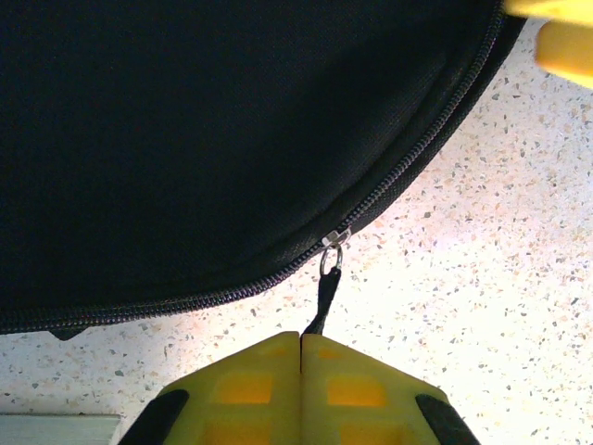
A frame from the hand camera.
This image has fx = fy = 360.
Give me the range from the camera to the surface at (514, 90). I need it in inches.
7.4
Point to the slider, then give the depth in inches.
(334, 239), 4.6 inches
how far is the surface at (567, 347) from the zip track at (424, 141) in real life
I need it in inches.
7.2
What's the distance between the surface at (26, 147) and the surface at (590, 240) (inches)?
11.0
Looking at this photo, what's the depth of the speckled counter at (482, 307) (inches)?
8.0
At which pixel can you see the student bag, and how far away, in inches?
(205, 130), 5.2 inches
